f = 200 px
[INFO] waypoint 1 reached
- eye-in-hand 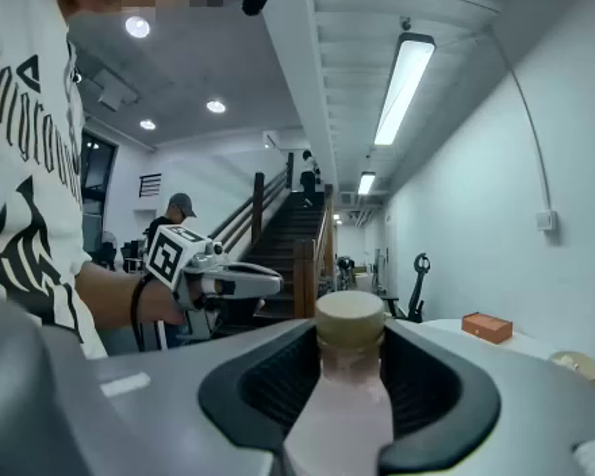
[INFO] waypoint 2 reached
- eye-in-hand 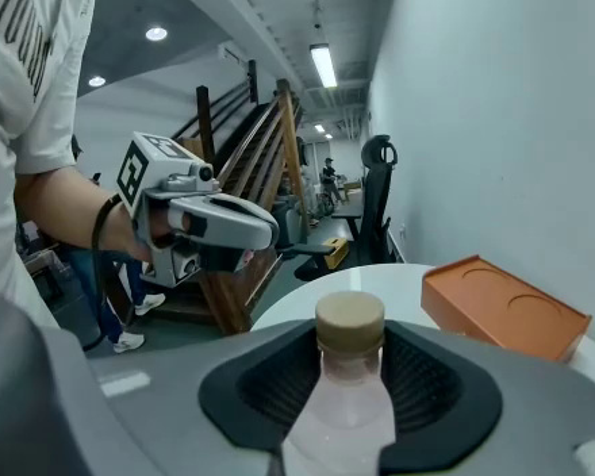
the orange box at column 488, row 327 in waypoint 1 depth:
69 centimeters
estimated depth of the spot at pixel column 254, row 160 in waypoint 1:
415 centimeters
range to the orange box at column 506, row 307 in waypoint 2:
19 centimeters
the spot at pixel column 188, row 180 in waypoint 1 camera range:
256 centimeters
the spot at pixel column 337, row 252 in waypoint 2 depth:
123 centimeters
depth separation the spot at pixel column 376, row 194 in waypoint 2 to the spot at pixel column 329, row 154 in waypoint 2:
330 centimeters
